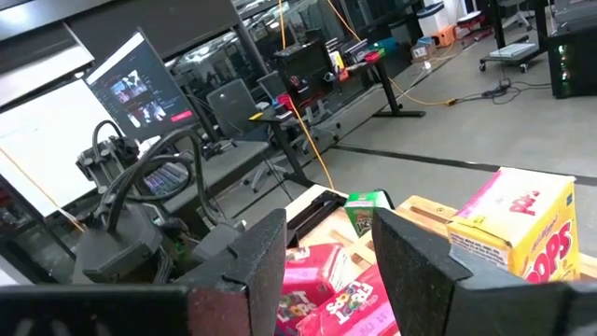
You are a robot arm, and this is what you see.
[request] whats the distance gripper tips -> the yellow box at <513, 225>
Use cm. A rough figure will do.
[reply] approximately 13 centimeters
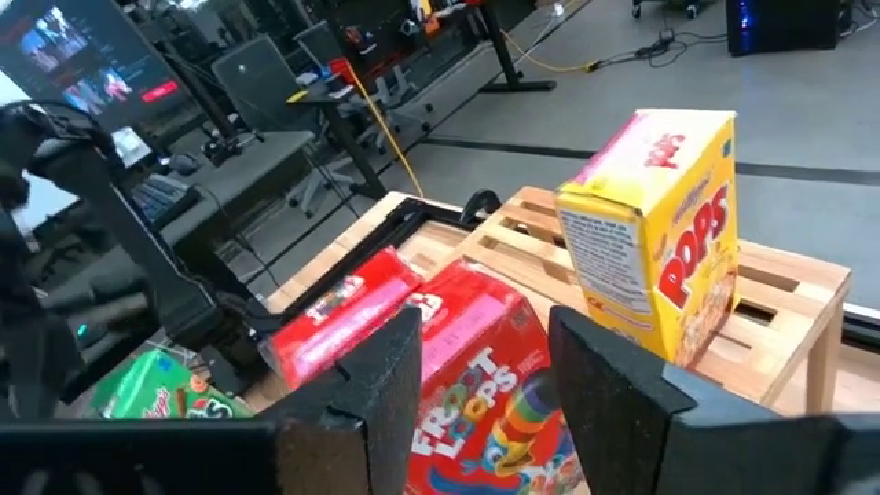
[request] whats the distance gripper tips -> the red box at <322, 336>
Use cm. A rough figure will do.
[reply] approximately 10 centimeters
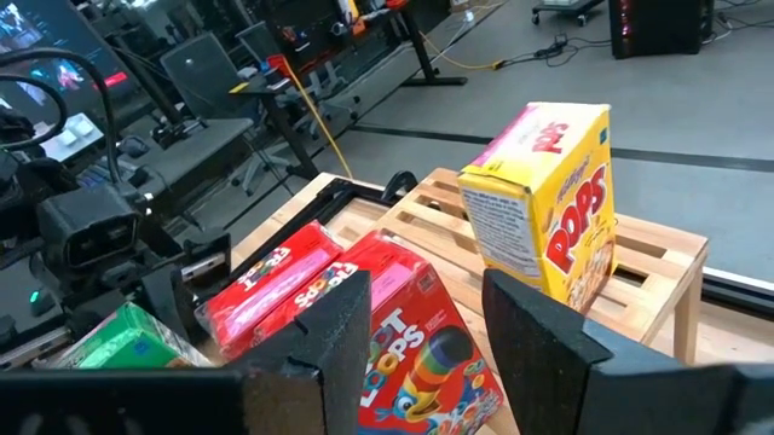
[request] whats the distance gripper tips -> the green box at <130, 343>
Use cm. A rough figure will do.
[reply] approximately 18 centimeters
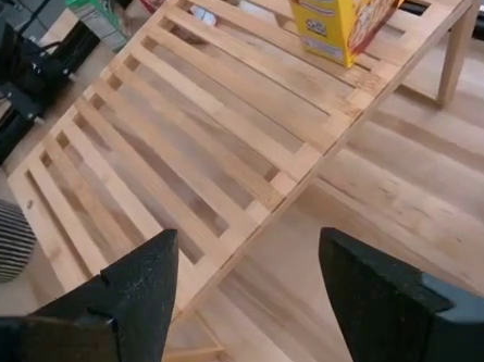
[request] whats the distance gripper tips -> the yellow cereal box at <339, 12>
Use cm. A rough figure will do.
[reply] approximately 17 centimeters
